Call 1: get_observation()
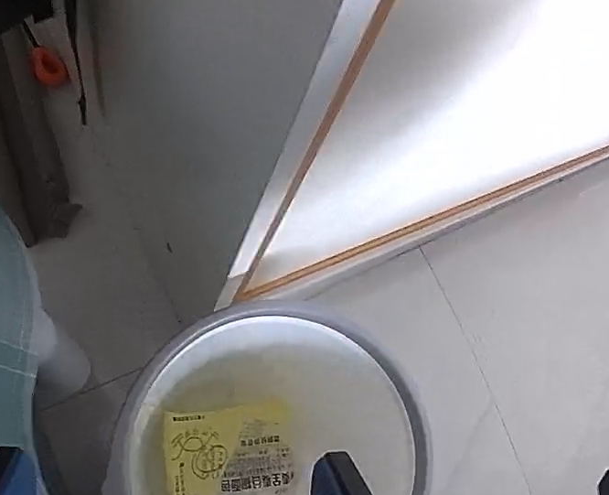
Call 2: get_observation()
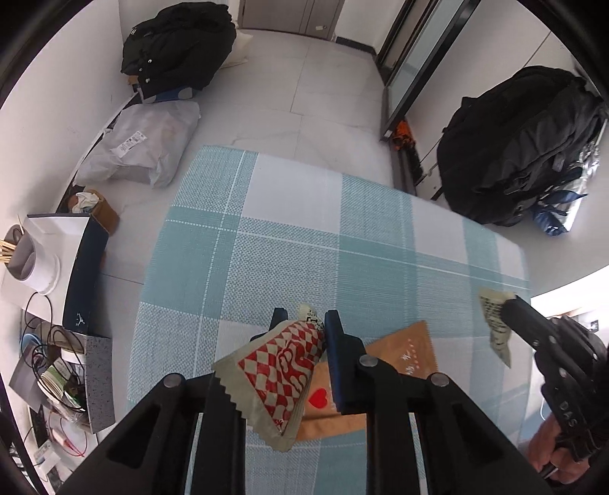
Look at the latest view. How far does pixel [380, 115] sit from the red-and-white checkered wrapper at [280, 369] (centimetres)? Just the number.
125.2
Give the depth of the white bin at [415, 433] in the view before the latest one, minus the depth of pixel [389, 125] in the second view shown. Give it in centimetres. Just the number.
-43.6
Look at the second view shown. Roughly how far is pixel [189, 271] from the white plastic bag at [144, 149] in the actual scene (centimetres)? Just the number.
60.3
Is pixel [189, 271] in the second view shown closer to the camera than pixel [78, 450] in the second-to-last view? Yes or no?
yes
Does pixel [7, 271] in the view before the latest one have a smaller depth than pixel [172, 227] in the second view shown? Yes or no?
no
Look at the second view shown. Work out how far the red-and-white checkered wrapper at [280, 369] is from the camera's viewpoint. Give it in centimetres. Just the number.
7.3
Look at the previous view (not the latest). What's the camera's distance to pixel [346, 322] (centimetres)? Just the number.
36.6
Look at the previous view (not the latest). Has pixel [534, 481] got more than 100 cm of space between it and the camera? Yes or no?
no
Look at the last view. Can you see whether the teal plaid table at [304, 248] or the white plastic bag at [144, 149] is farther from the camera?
white plastic bag
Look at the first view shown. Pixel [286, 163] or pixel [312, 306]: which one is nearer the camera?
pixel [286, 163]
